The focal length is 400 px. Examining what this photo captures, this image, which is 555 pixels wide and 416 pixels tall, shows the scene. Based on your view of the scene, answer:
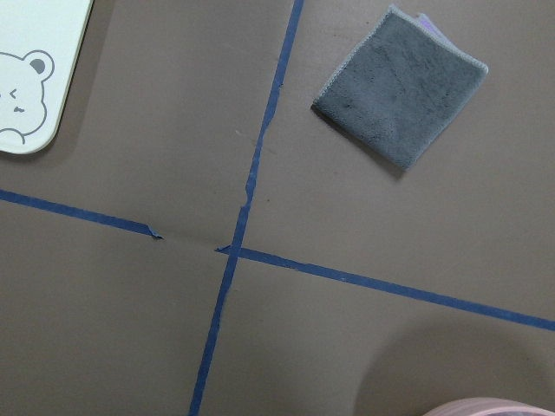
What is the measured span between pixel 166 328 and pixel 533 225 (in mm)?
389

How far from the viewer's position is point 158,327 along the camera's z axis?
39.5 centimetres

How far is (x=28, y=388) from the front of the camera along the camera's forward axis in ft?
1.270

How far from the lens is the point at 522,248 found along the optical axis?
41.2 cm

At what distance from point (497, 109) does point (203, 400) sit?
42.3cm

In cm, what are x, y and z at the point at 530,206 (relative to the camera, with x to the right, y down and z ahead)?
(26.1, 0.0, 41.5)

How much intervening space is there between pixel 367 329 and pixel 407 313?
0.044 metres

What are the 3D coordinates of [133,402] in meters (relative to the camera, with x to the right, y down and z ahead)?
(-0.141, 0.191, 0.389)

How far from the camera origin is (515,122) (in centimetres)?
42.2

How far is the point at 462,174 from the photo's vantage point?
1.366 ft

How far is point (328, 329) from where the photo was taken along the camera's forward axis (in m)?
0.400

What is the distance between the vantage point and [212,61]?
0.418 meters

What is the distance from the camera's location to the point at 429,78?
1.348 feet

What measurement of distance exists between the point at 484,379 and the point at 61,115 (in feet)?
1.650

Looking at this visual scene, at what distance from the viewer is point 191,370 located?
39.3cm

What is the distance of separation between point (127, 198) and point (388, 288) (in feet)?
0.914

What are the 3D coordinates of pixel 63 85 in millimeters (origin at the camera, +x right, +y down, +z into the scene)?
(-220, -125, 410)

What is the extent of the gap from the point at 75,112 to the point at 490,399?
47.3cm
